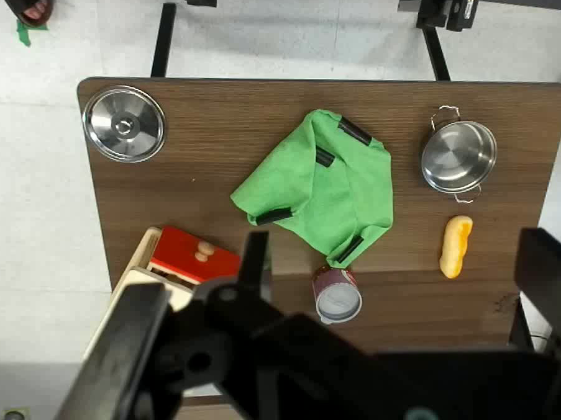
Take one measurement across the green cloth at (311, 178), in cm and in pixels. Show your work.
True span ≈ 19.3 cm
Edge pixels: (276, 146), (376, 239)
Span in the image = √((376 − 276)² + (239 − 146)²) = 137 px
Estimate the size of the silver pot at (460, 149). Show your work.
True span ≈ 10.1 cm
Edge pixels: (439, 190), (472, 121)
Span in the image = √((472 − 439)² + (190 − 121)²) = 76 px
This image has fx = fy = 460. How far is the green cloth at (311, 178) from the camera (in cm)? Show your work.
Distance = focal length × true span ÷ span in the image = 460 × 19.3 ÷ 137 = 64.8 cm
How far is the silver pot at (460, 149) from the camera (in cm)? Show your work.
Distance = focal length × true span ÷ span in the image = 460 × 10.1 ÷ 76 = 61.1 cm
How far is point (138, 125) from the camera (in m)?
0.57
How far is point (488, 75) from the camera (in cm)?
138.6
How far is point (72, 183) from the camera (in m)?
1.39
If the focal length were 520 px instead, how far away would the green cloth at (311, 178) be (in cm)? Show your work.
Distance = focal length × true span ÷ span in the image = 520 × 19.3 ÷ 137 = 73.3 cm
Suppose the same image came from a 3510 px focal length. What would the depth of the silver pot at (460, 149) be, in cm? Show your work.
Distance = focal length × true span ÷ span in the image = 3510 × 10.1 ÷ 76 = 466.5 cm
